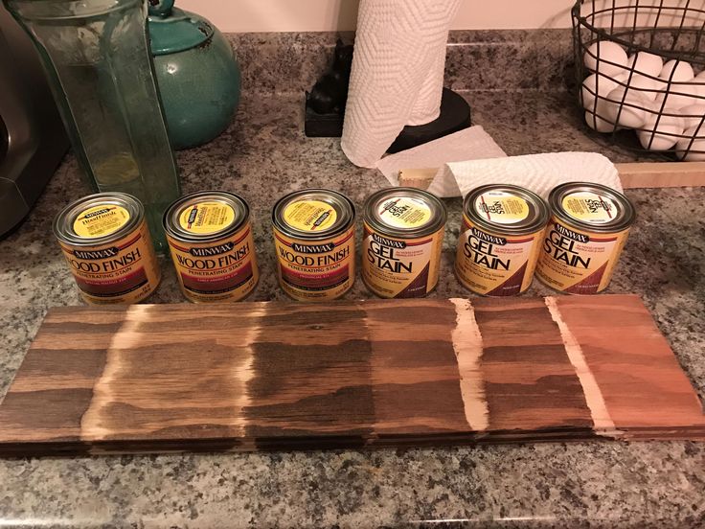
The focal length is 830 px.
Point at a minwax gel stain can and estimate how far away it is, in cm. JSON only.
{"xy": [583, 237], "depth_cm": 64.2}
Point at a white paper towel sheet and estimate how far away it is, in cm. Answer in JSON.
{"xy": [527, 172], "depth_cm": 72.4}
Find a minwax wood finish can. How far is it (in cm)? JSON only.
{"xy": [314, 244], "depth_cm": 63.4}
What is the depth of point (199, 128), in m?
0.815
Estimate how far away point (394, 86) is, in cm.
76.7
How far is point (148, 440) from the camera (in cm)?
56.5
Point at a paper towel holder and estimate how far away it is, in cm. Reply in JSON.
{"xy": [336, 96], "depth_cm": 85.0}
